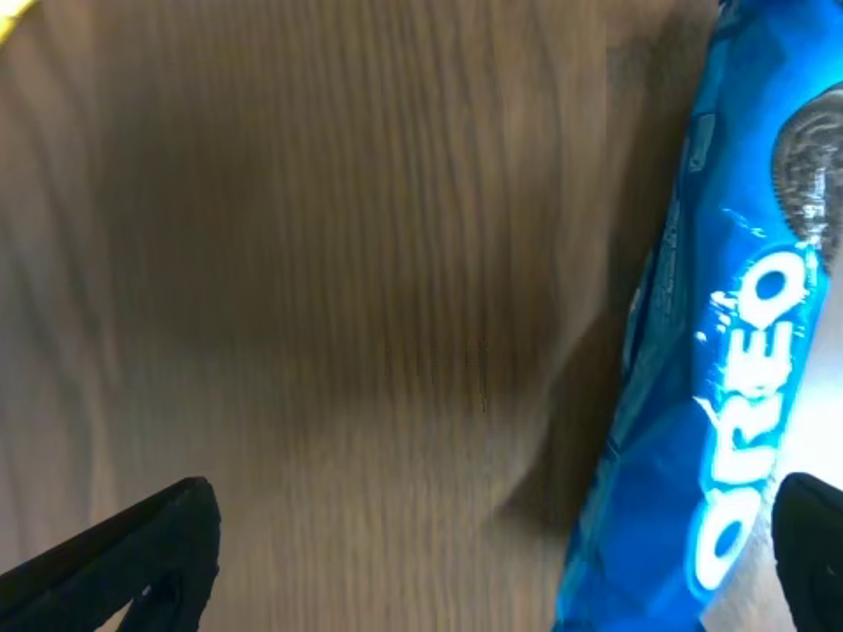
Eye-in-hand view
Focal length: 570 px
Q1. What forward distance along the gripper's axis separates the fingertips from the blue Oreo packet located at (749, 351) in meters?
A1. 0.047m

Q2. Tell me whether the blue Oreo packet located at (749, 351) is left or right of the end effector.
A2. right

